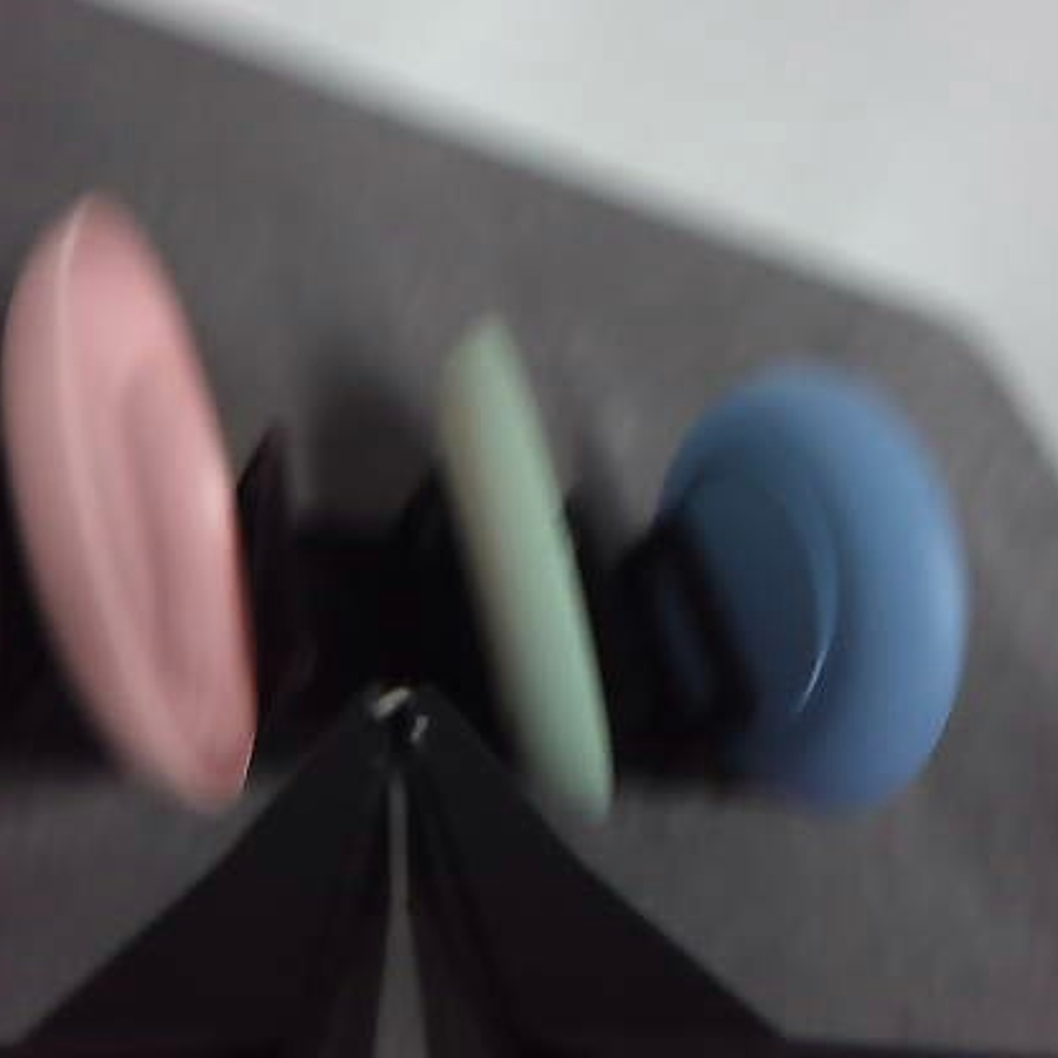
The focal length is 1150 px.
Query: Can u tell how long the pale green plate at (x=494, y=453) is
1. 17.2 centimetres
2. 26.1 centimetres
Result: 1
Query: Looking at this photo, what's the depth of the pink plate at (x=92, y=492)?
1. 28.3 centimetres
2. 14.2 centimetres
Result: 1
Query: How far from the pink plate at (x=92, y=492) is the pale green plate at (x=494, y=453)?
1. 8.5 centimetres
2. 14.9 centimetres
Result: 2
